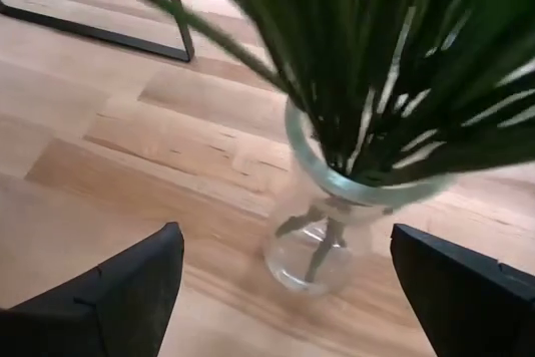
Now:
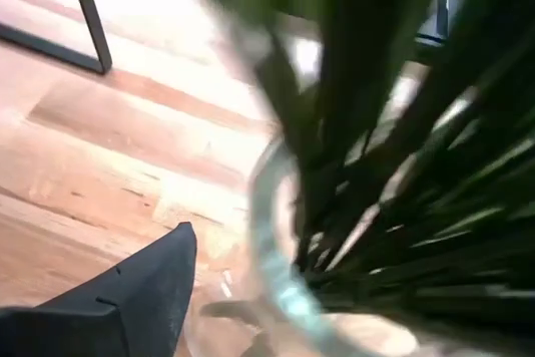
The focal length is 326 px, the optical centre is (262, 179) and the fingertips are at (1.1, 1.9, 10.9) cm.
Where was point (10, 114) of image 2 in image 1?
[127, 97]
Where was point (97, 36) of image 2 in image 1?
[185, 33]
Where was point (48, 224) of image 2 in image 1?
[157, 172]
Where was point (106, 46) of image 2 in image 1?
[190, 40]
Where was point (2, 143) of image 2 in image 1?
[123, 118]
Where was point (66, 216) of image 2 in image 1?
[168, 166]
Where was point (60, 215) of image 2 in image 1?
[164, 166]
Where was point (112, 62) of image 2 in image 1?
[195, 52]
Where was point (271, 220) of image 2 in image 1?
[305, 145]
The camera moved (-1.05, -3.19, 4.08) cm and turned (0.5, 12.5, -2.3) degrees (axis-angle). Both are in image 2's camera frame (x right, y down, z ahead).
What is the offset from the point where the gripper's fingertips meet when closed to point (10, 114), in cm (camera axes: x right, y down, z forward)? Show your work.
Same point in image 1: (127, 97)
Lens distortion: small
With the camera's turn undone = (127, 97) rotated by (-0.5, -12.5, 2.3) degrees = (38, 82)
Shift in y = 82 − 114 = -32 px
Pixels from centre = 82 − 179 = -97 px
Depth = (focal length × move down − pixels from centre × move ahead) ÷ shift = (326 × (-3.19) − (-97) × 4.08) ÷ (-32) = (-1039.94 − (-395.76)) ÷ (-32) = -644.18 ÷ (-32) = 20.1 cm
Right of the camera ≈ -15.8 cm
Down from the camera ≈ -4.1 cm
Offset = (right, down, depth) − fingertips = (-15.8, -4.1, 20.1) − (1.1, 1.9, 10.9) = (-16.9, -6.0, 9.2) cm
Would the fingertips close on that exact spot? no
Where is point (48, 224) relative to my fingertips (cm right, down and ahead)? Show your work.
Same point in image 1: (157, 172)
Lens distortion: small
With the camera's turn undone = (157, 172) rotated by (-0.5, -12.5, 2.3) degrees = (72, 168)
Shift in y = 168 − 224 = -56 px
Pixels from centre = 168 − 179 = -11 px
Depth = (focal length × move down − pixels from centre × move ahead) ÷ shift = (326 × (-3.19) − (-11) × 4.08) ÷ (-56) = (-1039.94 − (-44.88)) ÷ (-56) = -995.06 ÷ (-56) = 17.8 cm
Right of the camera ≈ -11.9 cm
Down from the camera ≈ 2.5 cm
Offset = (right, down, depth) − fingertips = (-11.9, 2.5, 17.8) − (1.1, 1.9, 10.9) = (-13.0, 0.6, 6.9) cm
Would the fingertips close on that exact spot? no
